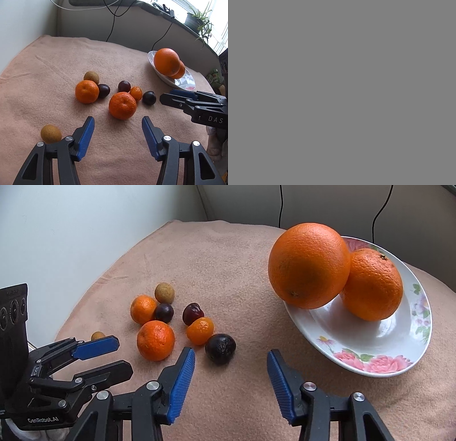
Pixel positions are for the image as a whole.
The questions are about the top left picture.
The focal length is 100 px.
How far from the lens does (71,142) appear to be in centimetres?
7.2

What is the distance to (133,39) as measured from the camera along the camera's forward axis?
1.459 ft

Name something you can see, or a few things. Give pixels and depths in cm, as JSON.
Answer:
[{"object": "mandarin", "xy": [122, 106], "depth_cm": 13.9}]

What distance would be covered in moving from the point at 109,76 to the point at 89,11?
35.2 centimetres

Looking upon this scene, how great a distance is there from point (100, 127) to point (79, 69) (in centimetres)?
13.2

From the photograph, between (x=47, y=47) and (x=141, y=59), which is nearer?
(x=47, y=47)

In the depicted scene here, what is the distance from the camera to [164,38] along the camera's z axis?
0.439 meters

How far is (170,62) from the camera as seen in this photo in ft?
0.620

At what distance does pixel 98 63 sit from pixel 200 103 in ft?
0.725

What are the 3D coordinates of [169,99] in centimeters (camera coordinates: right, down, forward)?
(8.5, 1.1, 14.2)

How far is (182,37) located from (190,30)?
71 mm

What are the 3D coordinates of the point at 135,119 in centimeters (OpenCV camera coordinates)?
(3.5, 4.4, 16.1)

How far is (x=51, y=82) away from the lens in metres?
0.167

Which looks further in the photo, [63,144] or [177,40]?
[177,40]

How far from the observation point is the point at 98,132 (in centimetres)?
13.4

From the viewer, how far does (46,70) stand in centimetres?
18.2

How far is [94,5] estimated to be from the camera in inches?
12.53
